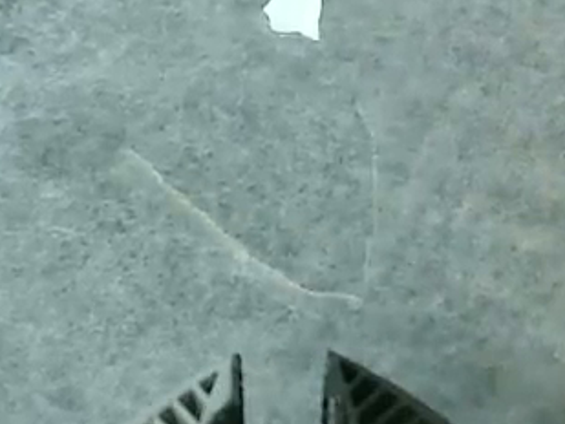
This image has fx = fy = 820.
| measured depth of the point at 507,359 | 6.0 inches |
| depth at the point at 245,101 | 6.8 inches |
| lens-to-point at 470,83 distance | 6.8 inches |
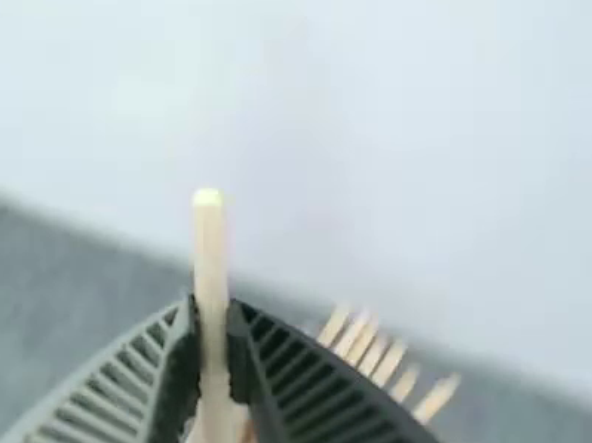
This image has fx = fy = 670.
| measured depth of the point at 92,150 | 17.2 inches |
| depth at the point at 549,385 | 23.2 inches |
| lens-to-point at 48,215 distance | 18.9 inches |
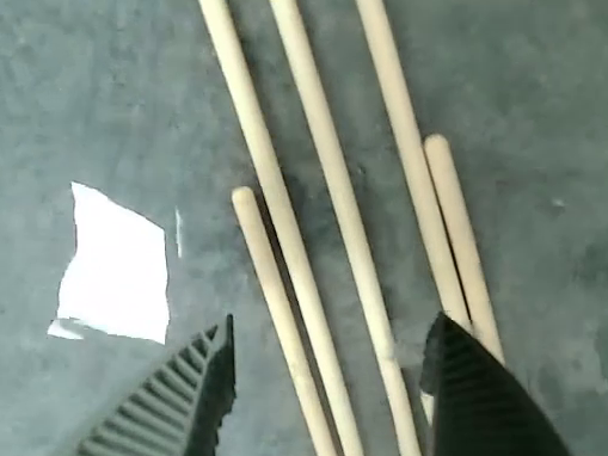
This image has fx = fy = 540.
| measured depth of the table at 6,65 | 5.1 inches |
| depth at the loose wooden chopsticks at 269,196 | 5.4 inches |
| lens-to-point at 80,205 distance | 5.5 inches |
